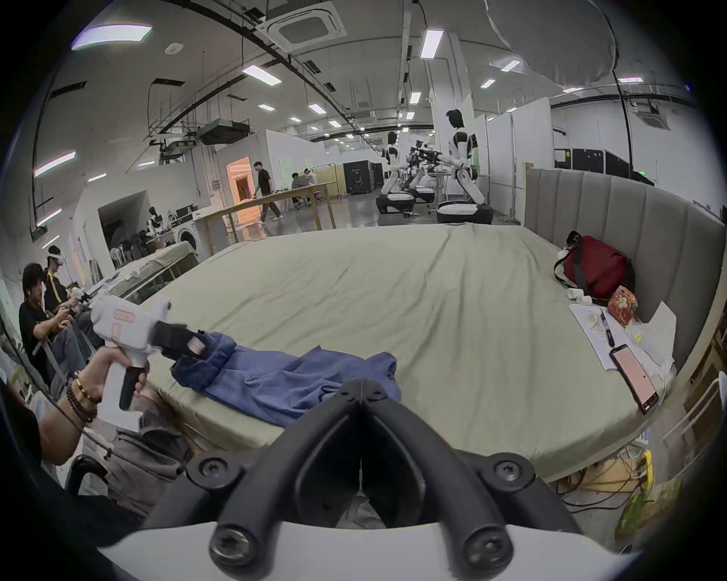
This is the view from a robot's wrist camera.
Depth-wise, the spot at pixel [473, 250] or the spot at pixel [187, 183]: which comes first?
spot at pixel [473, 250]

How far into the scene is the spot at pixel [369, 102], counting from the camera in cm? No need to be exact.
611

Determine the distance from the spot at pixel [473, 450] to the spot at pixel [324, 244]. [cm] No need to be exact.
96

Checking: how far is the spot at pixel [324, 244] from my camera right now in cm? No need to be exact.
100

